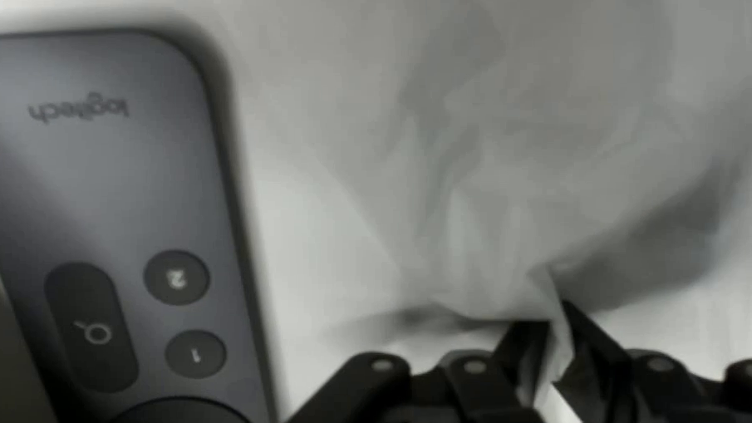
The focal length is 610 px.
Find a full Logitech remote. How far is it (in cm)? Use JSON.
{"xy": [103, 185], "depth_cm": 11.9}
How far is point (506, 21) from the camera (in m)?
0.13
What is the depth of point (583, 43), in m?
0.14
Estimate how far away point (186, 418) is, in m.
0.14
